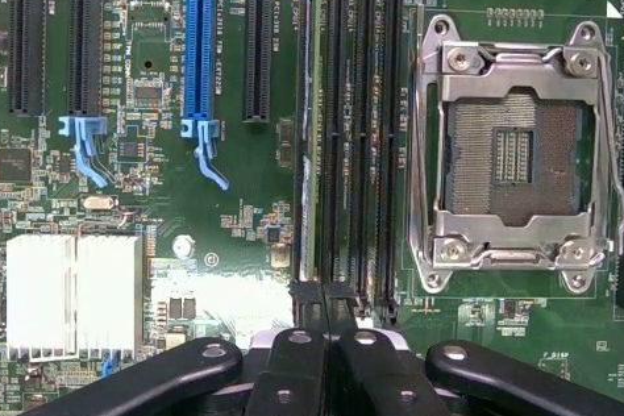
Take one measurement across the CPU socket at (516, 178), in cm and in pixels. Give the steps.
True size ≈ 8.3 cm
Edges: (516, 268), (518, 43)
Size in the image = √((518 − 516)² + (268 − 43)²) = 225 px
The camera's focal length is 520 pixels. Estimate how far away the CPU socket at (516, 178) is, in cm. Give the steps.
Distance from the camera = focal length × true size / size in the image = 520 × 8.3 / 225 = 19.2 cm
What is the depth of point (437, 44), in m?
0.190
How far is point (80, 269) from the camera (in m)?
0.180
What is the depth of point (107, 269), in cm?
18.0
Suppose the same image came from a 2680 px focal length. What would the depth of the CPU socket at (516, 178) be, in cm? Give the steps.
Distance from the camera = focal length × true size / size in the image = 2680 × 8.3 / 225 = 98.9 cm
